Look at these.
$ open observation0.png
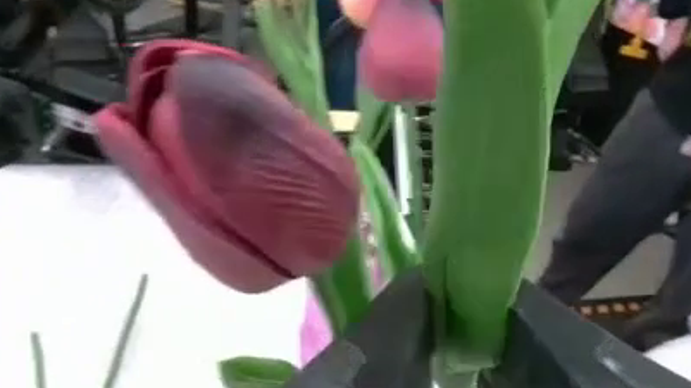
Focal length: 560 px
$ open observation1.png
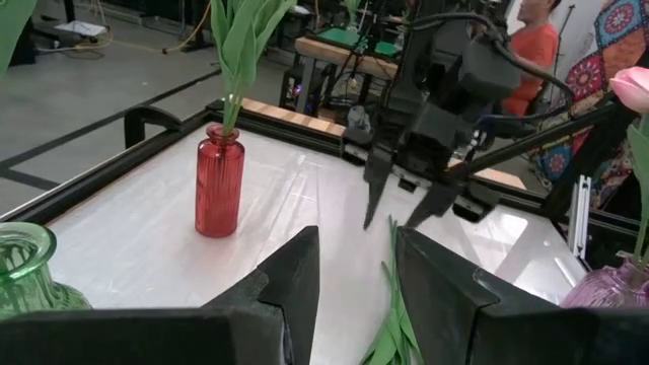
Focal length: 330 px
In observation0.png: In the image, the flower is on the left.
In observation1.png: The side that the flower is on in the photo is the right.
